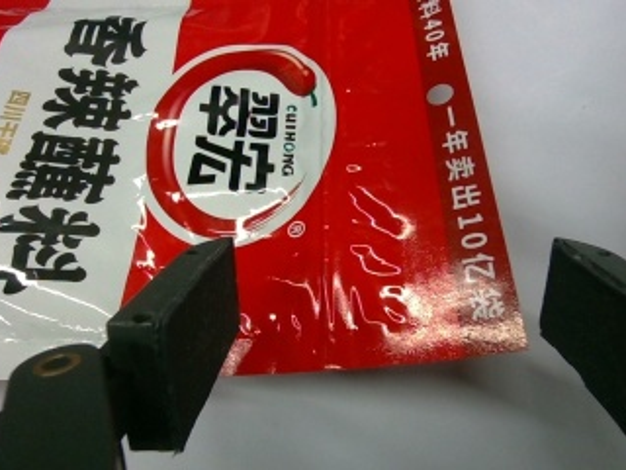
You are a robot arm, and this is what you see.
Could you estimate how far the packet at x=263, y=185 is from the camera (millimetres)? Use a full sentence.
The camera sees the packet at x=263, y=185 at a depth of 130 millimetres.

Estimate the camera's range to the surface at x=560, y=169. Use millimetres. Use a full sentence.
The camera sees the surface at x=560, y=169 at a depth of 132 millimetres.

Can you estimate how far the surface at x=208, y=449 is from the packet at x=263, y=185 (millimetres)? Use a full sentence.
The 3D distance between the packet at x=263, y=185 and the surface at x=208, y=449 comes to 72 millimetres.

